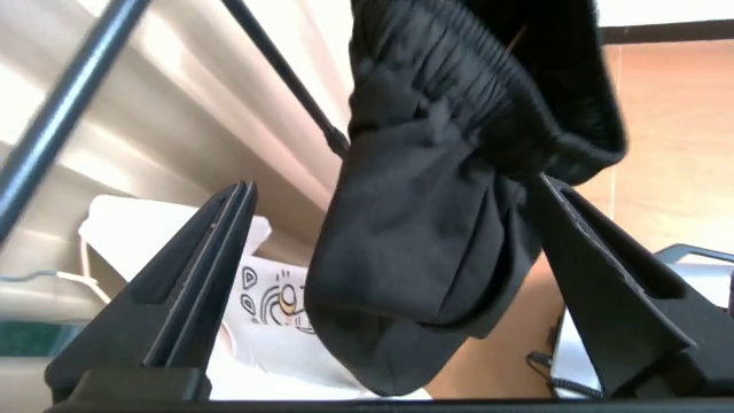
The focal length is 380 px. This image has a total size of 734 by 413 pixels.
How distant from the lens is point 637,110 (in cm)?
131.8

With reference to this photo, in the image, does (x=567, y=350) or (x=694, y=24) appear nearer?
(x=567, y=350)

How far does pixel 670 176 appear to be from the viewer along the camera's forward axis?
3.952ft

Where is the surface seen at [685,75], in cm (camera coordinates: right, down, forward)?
(113.3, -46.5, 130.5)

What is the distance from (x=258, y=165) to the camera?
79.9cm

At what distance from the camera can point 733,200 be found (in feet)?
3.672

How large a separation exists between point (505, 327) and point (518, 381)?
0.161m

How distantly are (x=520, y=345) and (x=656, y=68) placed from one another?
1.117 m

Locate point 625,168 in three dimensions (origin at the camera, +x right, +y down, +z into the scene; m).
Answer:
(0.889, -0.133, 1.258)

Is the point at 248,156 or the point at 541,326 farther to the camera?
the point at 541,326

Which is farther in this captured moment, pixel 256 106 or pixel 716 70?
pixel 716 70

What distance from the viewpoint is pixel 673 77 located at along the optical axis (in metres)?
1.316

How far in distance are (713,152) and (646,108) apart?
24.5 centimetres

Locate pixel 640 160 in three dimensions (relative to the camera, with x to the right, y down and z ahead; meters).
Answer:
(0.939, -0.160, 1.255)

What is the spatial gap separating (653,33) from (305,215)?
1372 mm

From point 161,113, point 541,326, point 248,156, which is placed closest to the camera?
point 161,113

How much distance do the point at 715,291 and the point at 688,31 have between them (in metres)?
0.954

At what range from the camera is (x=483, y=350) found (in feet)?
3.956

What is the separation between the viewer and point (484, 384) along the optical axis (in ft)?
3.825

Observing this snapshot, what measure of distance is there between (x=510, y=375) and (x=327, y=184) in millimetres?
814

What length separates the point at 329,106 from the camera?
97.2 centimetres

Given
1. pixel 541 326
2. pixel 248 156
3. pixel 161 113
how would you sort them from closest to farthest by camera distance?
pixel 161 113 → pixel 248 156 → pixel 541 326

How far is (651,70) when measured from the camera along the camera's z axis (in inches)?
53.18
